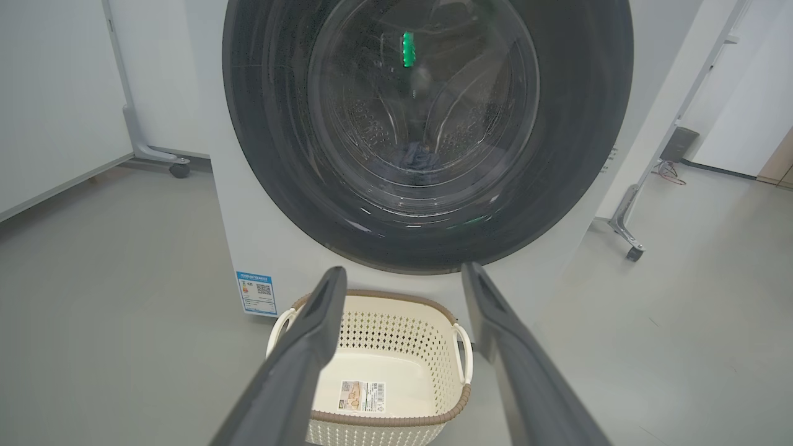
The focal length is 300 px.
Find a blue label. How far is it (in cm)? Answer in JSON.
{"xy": [256, 292], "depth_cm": 56.1}
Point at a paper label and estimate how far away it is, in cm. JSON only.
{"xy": [362, 396], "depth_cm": 53.3}
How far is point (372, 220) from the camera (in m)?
0.478
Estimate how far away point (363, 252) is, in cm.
48.8
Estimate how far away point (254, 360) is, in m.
0.524
